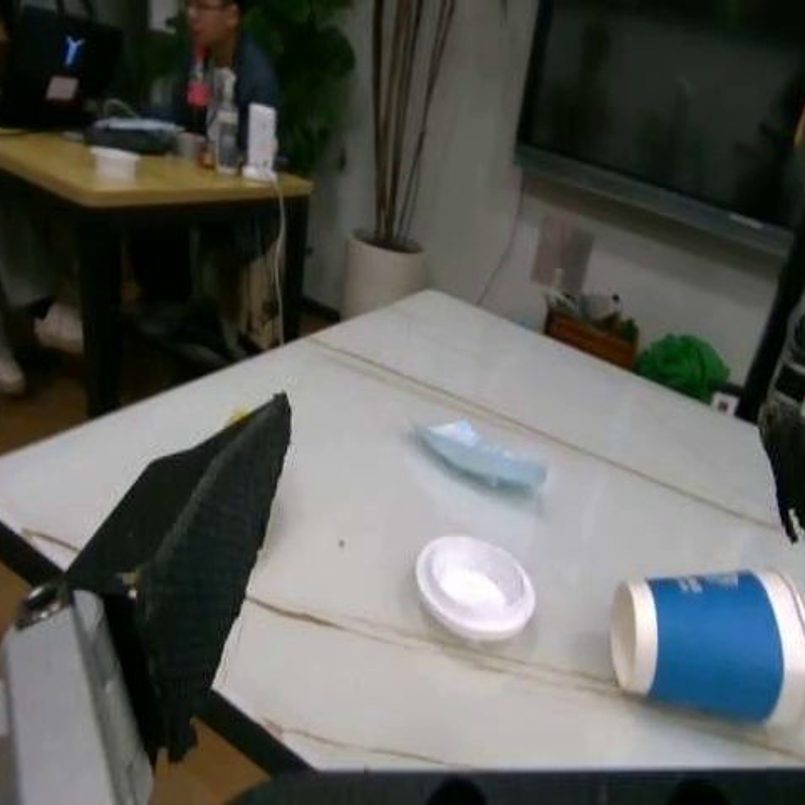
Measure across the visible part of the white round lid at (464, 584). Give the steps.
Actual size ≈ 9.1 cm
Opposite edges: (418, 561), (529, 616)
Apparent size = √((529 − 418)² + (616 − 561)²) = 124 px
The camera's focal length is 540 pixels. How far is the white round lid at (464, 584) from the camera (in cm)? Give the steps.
Distance from the camera = focal length × actual size / apparent size = 540 × 9.1 / 124 = 39.6 cm
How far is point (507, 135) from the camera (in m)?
2.551
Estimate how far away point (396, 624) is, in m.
0.391
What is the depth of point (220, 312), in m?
2.052
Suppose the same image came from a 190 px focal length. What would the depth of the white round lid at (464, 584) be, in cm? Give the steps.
Distance from the camera = focal length × actual size / apparent size = 190 × 9.1 / 124 = 13.9 cm
